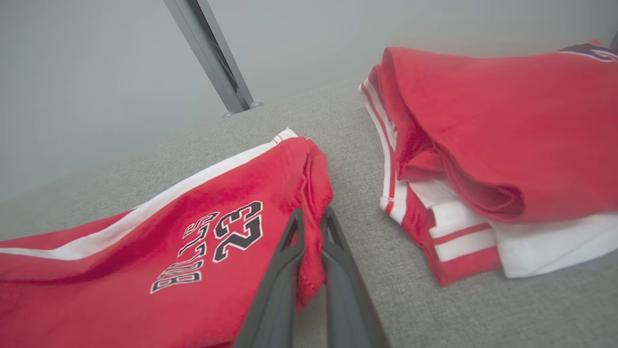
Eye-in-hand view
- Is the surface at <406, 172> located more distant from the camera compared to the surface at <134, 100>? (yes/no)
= no
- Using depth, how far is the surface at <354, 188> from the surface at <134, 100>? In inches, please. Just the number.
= 24.3
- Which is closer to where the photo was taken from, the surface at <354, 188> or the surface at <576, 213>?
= surface at <576, 213>
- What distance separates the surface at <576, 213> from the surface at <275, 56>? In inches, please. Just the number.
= 22.2
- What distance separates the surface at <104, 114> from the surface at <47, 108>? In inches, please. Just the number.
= 4.9
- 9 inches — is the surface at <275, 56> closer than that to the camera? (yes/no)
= no
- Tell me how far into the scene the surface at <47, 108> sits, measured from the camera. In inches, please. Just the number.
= 20.9
